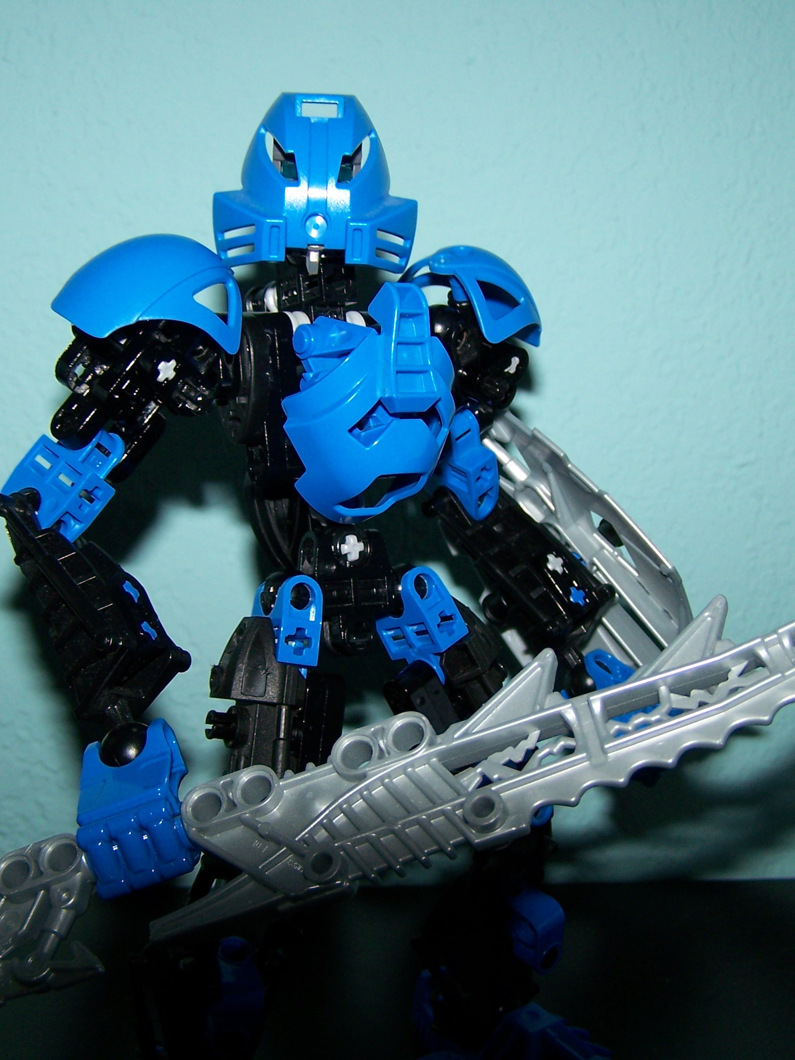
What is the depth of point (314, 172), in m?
0.271
